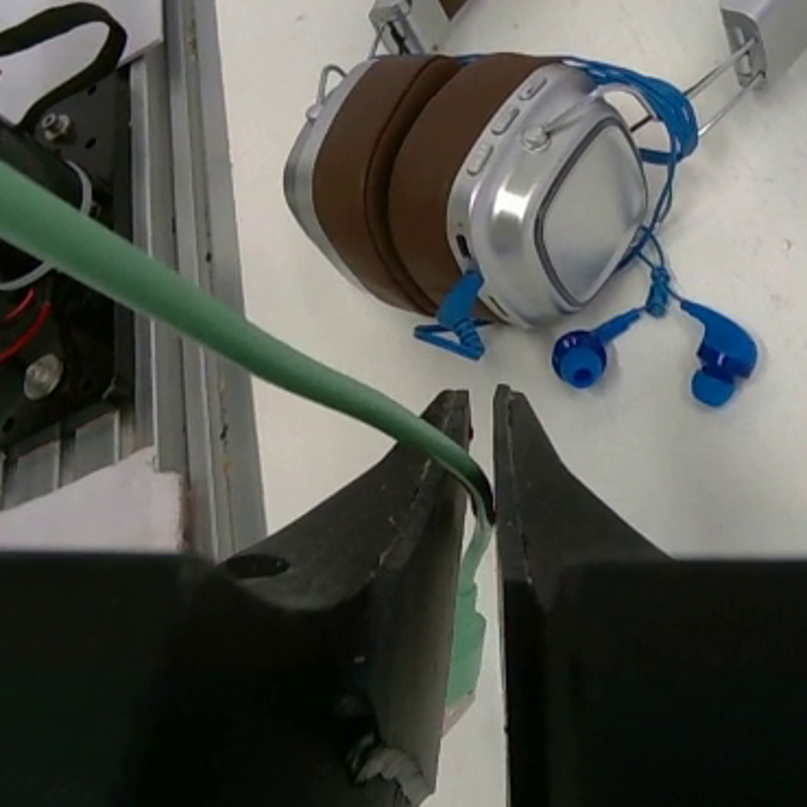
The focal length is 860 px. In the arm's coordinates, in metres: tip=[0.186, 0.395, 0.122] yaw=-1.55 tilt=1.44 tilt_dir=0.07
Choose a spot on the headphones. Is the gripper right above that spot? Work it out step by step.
Headphones: pixel (474, 186)
Going straight down, the gripper lands at: (631, 566)
Error right in the picture ≈ -0.018 m
Error up in the picture ≈ 0.080 m
Picture right, in the arm's axes = (cos(yaw), sin(yaw)) = (cos(-1.55), sin(-1.55)) = (0.021, -1.000)
Picture up, in the arm's axes = (-sin(yaw), cos(yaw)) = (1.000, 0.021)
Move = error right × picture right + error up × picture up = -0.018 × (0.021, -1.000) + 0.080 × (1.000, 0.021) = (0.080, 0.020) m
Goal = tip + move = (0.186, 0.395) + (0.080, 0.020) = (0.266, 0.415) m
Length of the move = √(0.080² + 0.020²) = 0.082 m
Lined up (within 0.02 m)? 0.082 ≥ 0.02, so no
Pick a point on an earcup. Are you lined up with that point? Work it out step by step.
Earcup: pixel (371, 125)
Going straight down, the gripper lands at: (631, 566)
Error right in the picture ≈ -0.048 m
Error up in the picture ≈ 0.107 m
Picture right, in the arm's axes = (cos(yaw), sin(yaw)) = (cos(-1.55), sin(-1.55)) = (0.021, -1.000)
Picture up, in the arm's axes = (-sin(yaw), cos(yaw)) = (1.000, 0.021)
Move = error right × picture right + error up × picture up = -0.048 × (0.021, -1.000) + 0.107 × (1.000, 0.021) = (0.106, 0.050) m
Goal = tip + move = (0.186, 0.395) + (0.106, 0.050) = (0.292, 0.445) m
Length of the move = √(0.106² + 0.050²) = 0.117 m
Lined up (within 0.02 m)? 0.117 ≥ 0.02, so no
